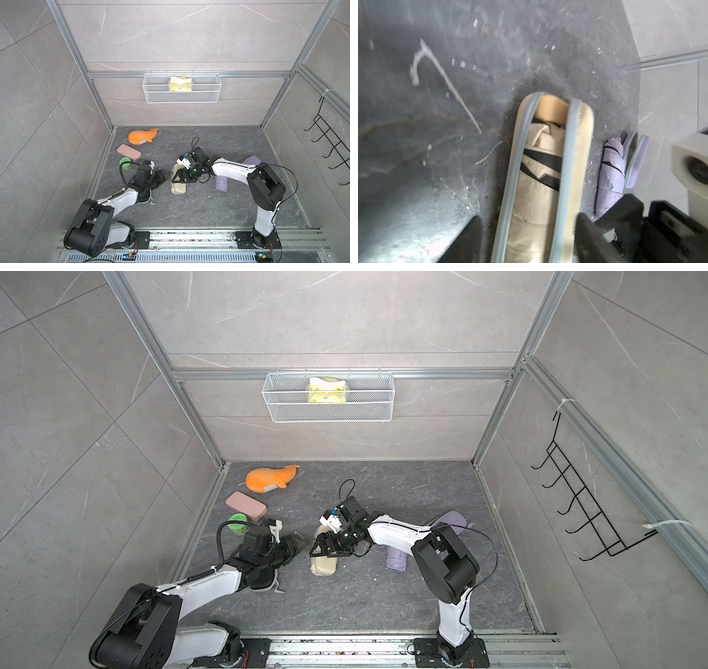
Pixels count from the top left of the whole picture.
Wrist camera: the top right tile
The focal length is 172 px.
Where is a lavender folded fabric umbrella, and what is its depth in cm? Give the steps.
Position in the image: (610, 168)
Edge pixels: (599, 176), (624, 180)
Size in the image = √((624 - 599)² + (180 - 176)²) = 25 px
Actual size ≈ 5.3 cm
Distance from the camera = focal length × actual size / size in the image = 172 × 5.3 / 25 = 36.5 cm
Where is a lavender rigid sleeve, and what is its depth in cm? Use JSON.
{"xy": [637, 154], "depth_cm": 44.7}
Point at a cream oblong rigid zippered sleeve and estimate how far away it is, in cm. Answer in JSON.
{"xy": [579, 146], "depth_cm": 12.9}
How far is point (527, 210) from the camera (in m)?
0.127
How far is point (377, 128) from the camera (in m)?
0.093
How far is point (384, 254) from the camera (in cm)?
9.6
